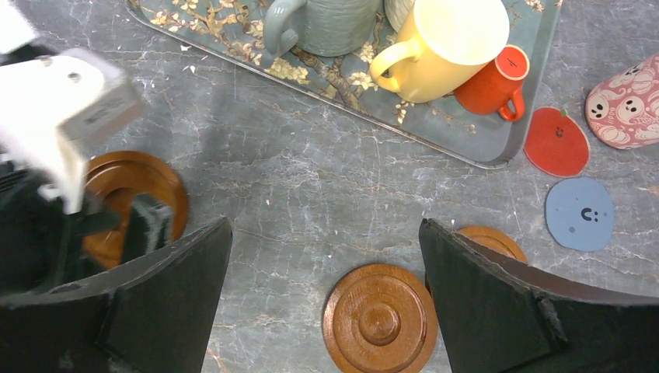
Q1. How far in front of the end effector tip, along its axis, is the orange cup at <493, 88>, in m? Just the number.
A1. 0.205

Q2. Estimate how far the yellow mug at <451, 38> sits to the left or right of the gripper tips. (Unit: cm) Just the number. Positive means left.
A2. -10.0

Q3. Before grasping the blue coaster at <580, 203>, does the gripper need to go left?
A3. No

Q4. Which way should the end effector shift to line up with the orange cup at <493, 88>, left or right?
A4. right

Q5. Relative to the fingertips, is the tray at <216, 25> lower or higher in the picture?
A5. Higher

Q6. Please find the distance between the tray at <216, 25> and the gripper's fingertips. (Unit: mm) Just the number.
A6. 300

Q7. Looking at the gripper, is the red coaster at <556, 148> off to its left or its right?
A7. right

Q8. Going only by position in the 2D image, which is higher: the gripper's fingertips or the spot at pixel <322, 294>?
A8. The gripper's fingertips

